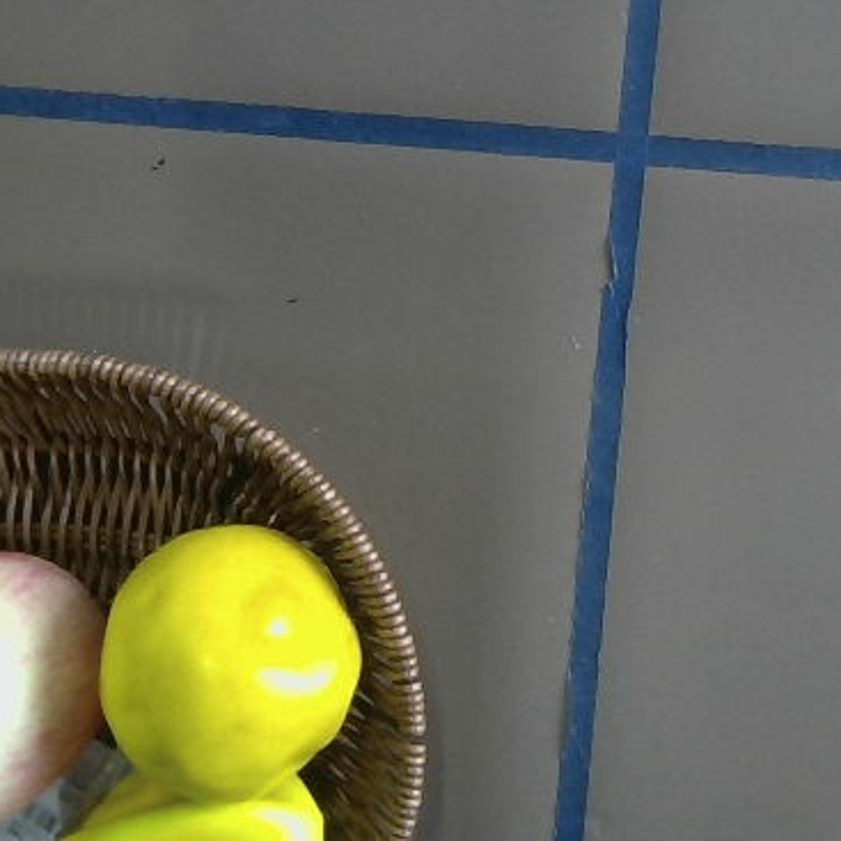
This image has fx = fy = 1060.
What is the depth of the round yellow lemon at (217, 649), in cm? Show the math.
Real size ≈ 7.4 cm
Opposite edges: (152, 555), (299, 768)
Apparent size = √((299 − 152)² + (768 − 555)²) = 259 px
Depth = focal length × real size ÷ apparent size = 1060 × 7.4 ÷ 259 = 30.3 cm
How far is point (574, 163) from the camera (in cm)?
35.1
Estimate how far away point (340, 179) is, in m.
0.357
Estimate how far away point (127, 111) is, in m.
0.361
